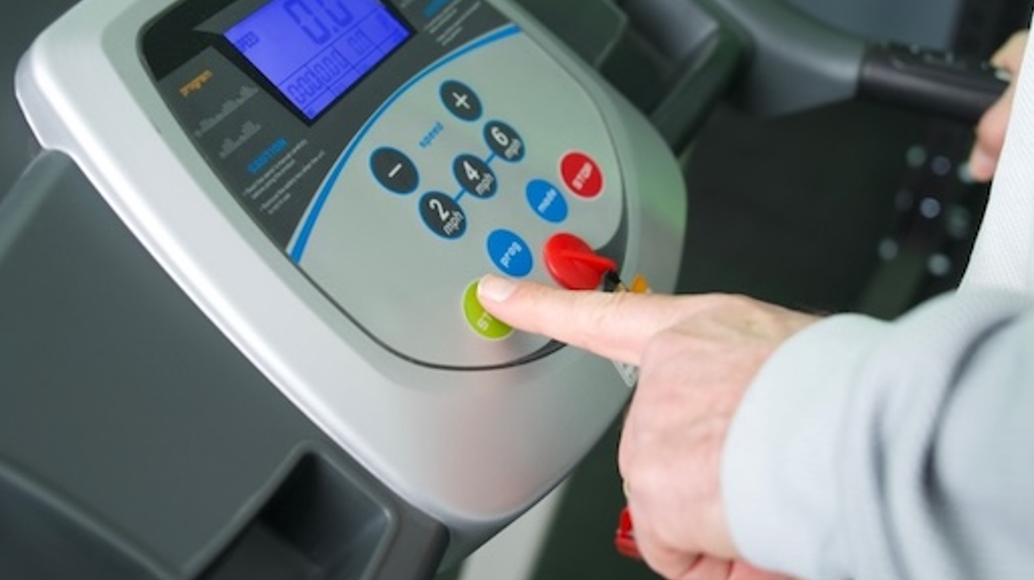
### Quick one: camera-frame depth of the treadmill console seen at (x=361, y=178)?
around 24.3 in

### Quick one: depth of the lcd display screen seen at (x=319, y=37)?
around 25.3 in

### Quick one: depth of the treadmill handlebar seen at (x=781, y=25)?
around 33.6 in

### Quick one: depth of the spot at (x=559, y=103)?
around 27.7 in

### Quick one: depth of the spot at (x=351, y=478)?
around 22.0 in

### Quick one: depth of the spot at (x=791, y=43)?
around 33.4 in

